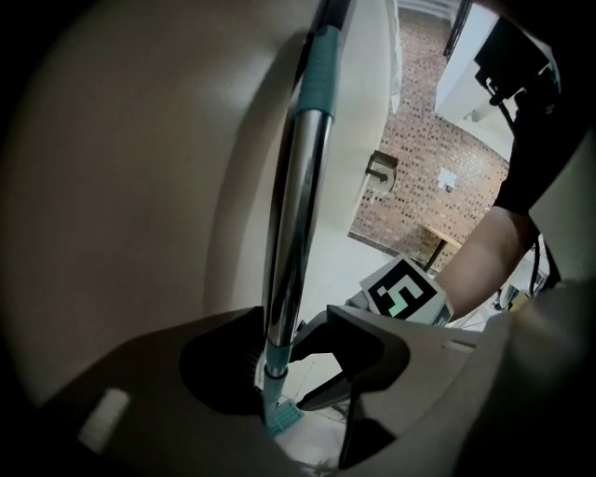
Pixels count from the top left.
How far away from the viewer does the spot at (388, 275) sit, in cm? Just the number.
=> 12.8
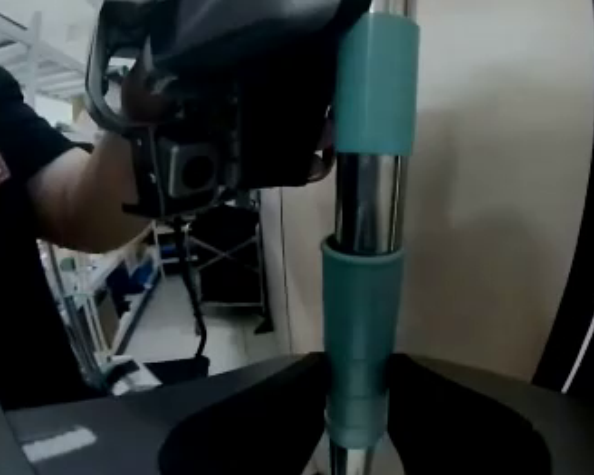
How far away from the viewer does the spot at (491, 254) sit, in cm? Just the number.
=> 11.3
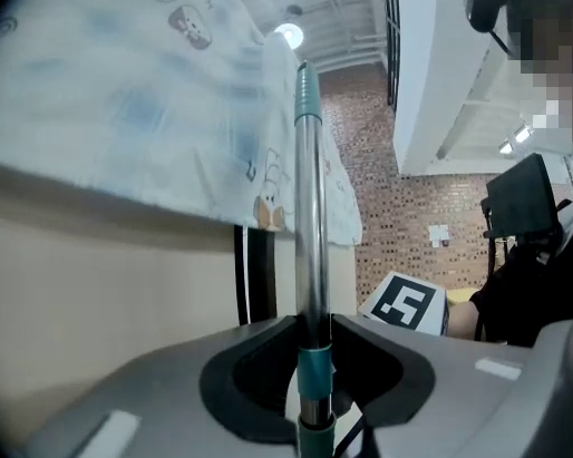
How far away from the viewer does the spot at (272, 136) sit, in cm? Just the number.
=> 16.1
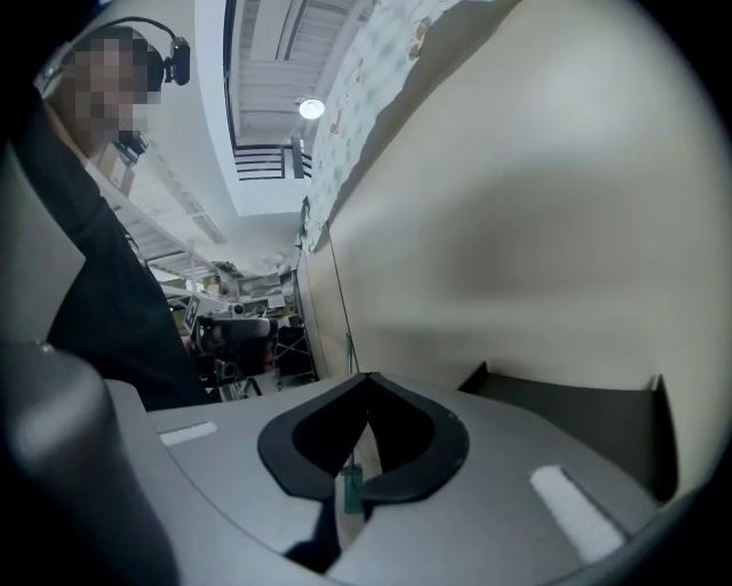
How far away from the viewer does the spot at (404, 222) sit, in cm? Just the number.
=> 25.8
